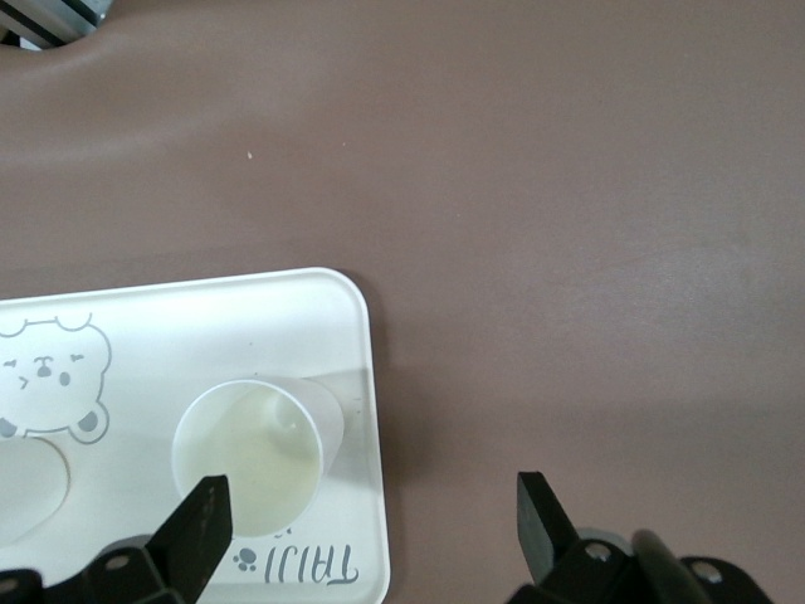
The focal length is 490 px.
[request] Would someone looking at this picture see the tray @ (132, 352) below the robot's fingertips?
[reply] no
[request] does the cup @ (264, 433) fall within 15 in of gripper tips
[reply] yes
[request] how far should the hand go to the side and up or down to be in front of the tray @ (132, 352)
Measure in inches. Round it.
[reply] left 7 in; up 0 in
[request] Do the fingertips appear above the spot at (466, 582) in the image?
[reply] yes
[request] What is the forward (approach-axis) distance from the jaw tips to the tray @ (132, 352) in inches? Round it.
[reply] about 7 in
